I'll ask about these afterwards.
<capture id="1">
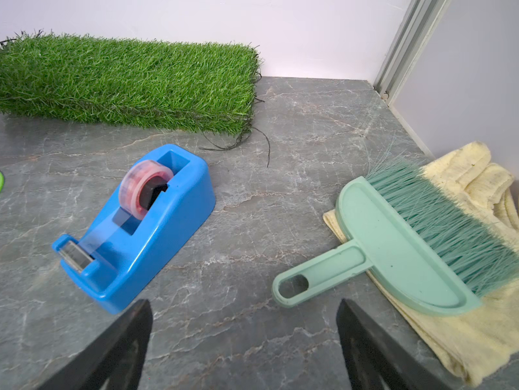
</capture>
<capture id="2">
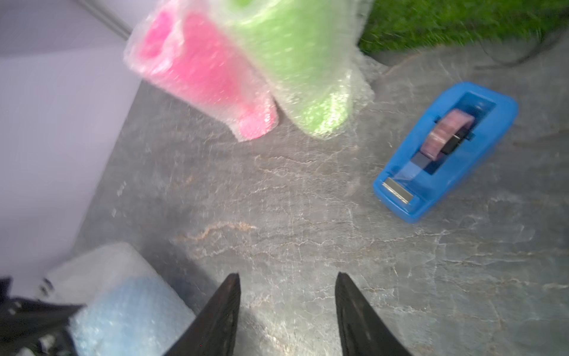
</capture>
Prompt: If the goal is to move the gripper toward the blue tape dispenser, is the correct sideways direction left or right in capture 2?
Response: Right

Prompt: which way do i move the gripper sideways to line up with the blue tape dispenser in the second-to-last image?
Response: Left

